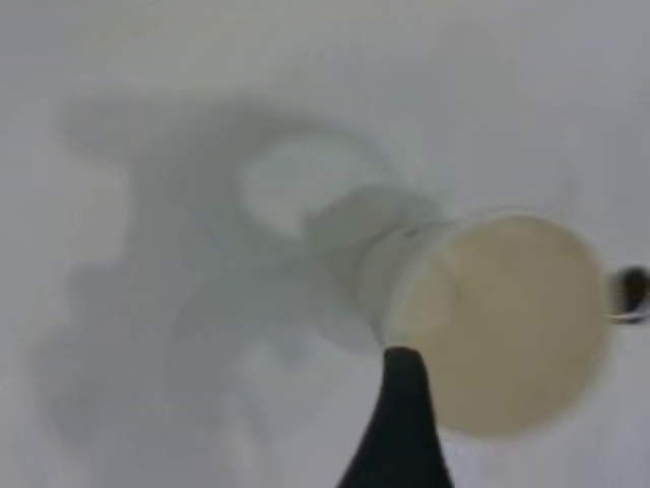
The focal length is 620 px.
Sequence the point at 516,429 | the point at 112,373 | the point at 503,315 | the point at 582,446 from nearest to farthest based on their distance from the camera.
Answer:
the point at 516,429 < the point at 503,315 < the point at 112,373 < the point at 582,446

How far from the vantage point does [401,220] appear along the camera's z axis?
0.337 metres

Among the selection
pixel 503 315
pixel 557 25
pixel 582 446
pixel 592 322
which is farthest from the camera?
pixel 582 446

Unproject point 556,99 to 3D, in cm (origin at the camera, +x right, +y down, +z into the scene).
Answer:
(12.4, -8.5, 34.8)

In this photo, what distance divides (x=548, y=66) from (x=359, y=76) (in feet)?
0.354

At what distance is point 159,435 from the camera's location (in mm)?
325

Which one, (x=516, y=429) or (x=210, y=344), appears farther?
(x=210, y=344)

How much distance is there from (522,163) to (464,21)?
0.270ft

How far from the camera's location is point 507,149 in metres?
0.345

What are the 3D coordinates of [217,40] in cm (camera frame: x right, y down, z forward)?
(-5.6, -10.4, 30.7)

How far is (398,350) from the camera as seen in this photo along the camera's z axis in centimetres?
11.9

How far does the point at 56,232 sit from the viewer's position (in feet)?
0.995

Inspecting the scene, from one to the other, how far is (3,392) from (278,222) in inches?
6.24

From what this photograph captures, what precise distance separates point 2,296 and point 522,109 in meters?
0.284

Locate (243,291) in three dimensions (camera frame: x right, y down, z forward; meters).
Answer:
(-0.046, 0.021, 0.324)

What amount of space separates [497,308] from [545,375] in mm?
48

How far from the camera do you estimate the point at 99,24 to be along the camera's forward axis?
295 millimetres

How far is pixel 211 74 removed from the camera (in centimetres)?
30.9

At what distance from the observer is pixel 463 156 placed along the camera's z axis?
340mm

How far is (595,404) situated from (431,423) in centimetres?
31.8

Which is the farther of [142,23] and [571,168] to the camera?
[571,168]

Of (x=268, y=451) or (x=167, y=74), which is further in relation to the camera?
(x=268, y=451)

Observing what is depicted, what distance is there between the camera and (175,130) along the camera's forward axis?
0.308 metres
